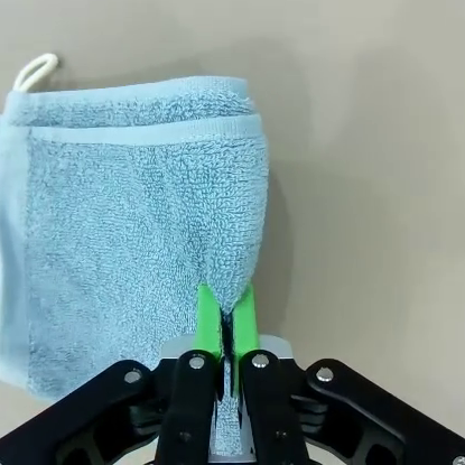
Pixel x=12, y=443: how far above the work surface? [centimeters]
It's 14.7 centimetres up.
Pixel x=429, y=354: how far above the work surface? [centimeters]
It's 0.0 centimetres up.
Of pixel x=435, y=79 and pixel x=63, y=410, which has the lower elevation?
It's pixel x=435, y=79.
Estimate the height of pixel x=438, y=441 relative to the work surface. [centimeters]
Its height is 12.7 centimetres.
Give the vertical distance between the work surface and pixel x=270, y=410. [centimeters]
Its height is 12.1 centimetres.
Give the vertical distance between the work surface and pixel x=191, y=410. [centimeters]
Its height is 12.5 centimetres.
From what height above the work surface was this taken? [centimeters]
The camera is at 20.1 centimetres.
